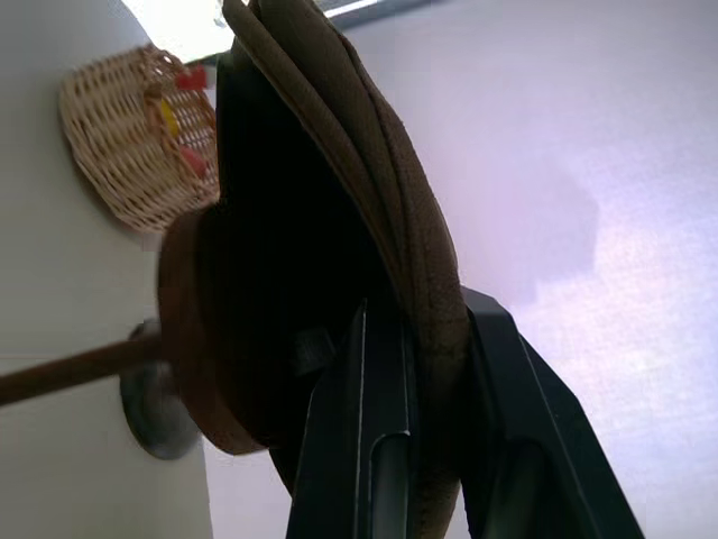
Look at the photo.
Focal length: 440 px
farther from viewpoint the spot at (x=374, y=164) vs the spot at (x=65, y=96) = The spot at (x=65, y=96)
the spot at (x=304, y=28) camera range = 9cm
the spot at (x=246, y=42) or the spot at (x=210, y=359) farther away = The spot at (x=210, y=359)
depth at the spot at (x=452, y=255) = 8cm
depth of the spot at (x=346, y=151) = 8cm
